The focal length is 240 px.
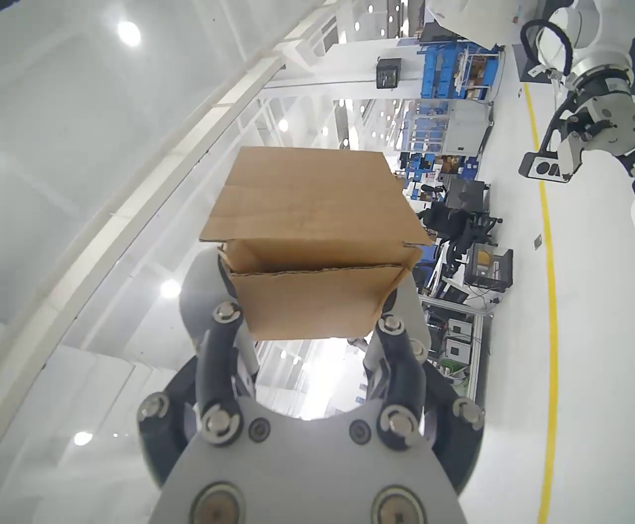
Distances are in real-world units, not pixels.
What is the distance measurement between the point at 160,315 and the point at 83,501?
4.31 metres

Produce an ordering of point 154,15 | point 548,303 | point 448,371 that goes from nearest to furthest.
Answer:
point 548,303, point 448,371, point 154,15

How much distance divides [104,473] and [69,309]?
11.204 ft

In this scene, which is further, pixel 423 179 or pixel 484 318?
pixel 423 179

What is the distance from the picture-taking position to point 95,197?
185.14 inches

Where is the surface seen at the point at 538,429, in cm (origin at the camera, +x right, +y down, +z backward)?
(160.7, 115.5, -150.0)

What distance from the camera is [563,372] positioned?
141.9 centimetres

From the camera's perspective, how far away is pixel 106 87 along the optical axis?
171.19 inches

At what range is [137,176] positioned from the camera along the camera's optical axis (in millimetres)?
5125

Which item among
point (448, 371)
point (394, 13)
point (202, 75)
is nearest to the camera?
point (448, 371)

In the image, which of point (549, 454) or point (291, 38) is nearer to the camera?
point (549, 454)

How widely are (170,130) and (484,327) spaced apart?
301.76 inches

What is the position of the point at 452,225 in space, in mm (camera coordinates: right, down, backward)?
(2326, -658, -3815)

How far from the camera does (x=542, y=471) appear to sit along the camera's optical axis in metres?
1.30

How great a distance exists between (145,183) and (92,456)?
5.73 m

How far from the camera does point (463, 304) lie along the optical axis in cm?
307.7

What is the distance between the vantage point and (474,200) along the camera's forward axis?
3933 mm

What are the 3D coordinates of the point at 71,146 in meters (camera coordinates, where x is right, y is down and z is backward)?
(-4.515, -2.244, -4.120)

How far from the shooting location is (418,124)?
18.713ft

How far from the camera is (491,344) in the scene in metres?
2.66

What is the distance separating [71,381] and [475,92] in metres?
11.22

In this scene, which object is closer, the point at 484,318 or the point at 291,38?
the point at 484,318

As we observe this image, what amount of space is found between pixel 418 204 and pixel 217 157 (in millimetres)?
6011
